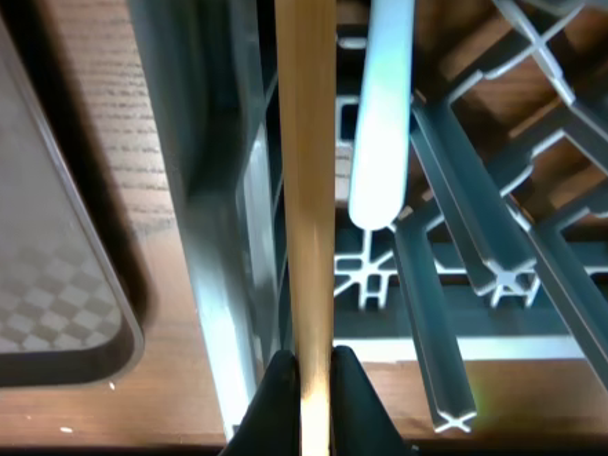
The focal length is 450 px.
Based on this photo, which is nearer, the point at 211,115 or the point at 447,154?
the point at 211,115

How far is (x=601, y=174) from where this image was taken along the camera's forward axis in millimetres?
174

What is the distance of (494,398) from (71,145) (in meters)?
0.268

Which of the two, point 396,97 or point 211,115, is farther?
point 396,97

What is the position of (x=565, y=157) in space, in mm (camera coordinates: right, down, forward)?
(103, -28, 171)

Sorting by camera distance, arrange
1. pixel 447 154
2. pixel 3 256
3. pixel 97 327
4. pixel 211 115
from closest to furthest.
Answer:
1. pixel 211 115
2. pixel 447 154
3. pixel 3 256
4. pixel 97 327

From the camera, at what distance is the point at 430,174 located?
121mm

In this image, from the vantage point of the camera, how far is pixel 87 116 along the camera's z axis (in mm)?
165

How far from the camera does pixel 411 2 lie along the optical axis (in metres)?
0.119

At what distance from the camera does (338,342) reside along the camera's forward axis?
0.198 metres

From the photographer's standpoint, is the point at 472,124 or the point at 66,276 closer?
the point at 472,124

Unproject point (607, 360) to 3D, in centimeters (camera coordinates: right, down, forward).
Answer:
(9.0, 3.9, 13.0)

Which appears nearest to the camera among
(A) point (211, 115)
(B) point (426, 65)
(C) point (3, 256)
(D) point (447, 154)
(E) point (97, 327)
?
(A) point (211, 115)

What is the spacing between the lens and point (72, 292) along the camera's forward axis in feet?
0.725

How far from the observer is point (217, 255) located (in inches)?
2.99

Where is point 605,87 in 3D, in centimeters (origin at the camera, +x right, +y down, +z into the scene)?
(10.0, -4.7, 14.3)

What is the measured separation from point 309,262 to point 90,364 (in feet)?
0.718

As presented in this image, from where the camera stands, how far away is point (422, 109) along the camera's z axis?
141mm

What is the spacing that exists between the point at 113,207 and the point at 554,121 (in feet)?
0.568

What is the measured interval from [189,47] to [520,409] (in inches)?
11.90

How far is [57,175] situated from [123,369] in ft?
0.365

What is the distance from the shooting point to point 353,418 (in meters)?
0.068

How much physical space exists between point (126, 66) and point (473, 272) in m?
0.131
